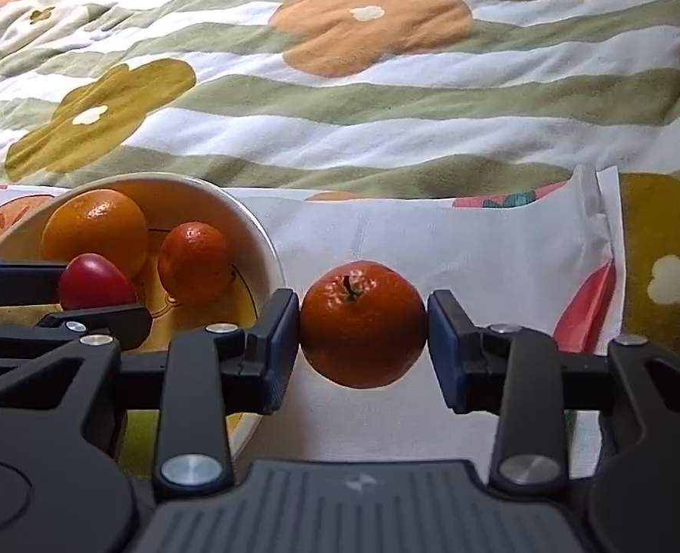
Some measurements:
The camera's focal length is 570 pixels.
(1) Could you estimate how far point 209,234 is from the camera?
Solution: It's roughly 26.0 centimetres from the lens.
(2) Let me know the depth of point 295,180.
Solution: Roughly 59.4 centimetres from the viewpoint.
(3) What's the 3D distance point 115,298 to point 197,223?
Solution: My estimate is 6.5 centimetres.
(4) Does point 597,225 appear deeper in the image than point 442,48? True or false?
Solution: False
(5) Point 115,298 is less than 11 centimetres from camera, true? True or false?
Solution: False
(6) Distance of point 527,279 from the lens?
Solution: That's 25.0 centimetres.
